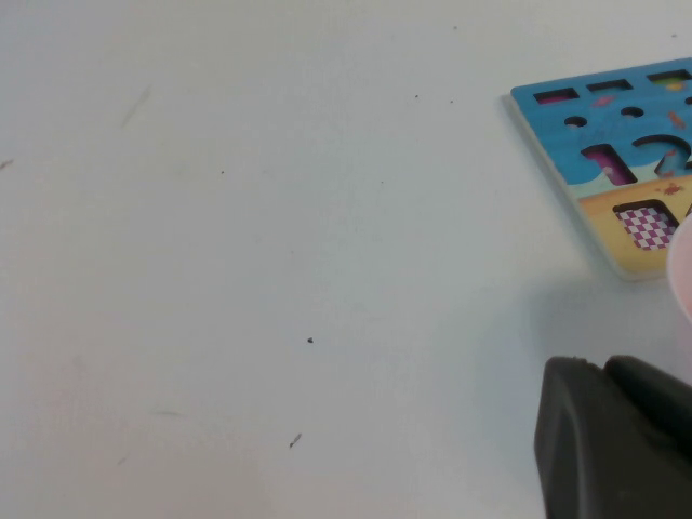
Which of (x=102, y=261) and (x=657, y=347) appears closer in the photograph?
(x=657, y=347)

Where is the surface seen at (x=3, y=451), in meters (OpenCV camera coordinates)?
(-0.133, 0.072, 0.257)

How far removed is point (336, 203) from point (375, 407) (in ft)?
0.438

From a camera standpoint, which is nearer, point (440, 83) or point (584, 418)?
point (584, 418)

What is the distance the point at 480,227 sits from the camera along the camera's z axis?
0.322 meters

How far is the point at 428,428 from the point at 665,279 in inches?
4.95

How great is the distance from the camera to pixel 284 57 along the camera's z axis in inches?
19.47

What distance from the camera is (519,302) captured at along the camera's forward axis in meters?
0.282

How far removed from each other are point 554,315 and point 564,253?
1.56 inches

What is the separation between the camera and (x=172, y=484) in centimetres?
23.7

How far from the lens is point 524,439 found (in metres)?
0.233

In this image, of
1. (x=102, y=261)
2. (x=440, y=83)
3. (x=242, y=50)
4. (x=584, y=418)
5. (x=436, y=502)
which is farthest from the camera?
(x=242, y=50)

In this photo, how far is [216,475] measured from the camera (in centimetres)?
23.7

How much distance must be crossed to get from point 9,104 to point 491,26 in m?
0.361

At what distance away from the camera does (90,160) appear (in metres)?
0.416

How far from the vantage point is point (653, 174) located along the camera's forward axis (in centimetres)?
33.0

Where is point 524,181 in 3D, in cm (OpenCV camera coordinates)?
(9.3, -4.5, 34.5)

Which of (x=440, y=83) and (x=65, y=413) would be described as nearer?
(x=65, y=413)

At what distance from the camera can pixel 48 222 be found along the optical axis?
1.215 ft

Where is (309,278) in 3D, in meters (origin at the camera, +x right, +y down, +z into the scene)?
(-0.018, 0.006, 0.309)

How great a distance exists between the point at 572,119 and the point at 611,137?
0.028 m

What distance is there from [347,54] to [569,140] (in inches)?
7.68

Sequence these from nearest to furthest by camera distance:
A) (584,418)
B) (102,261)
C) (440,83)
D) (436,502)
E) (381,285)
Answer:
(584,418)
(436,502)
(381,285)
(102,261)
(440,83)
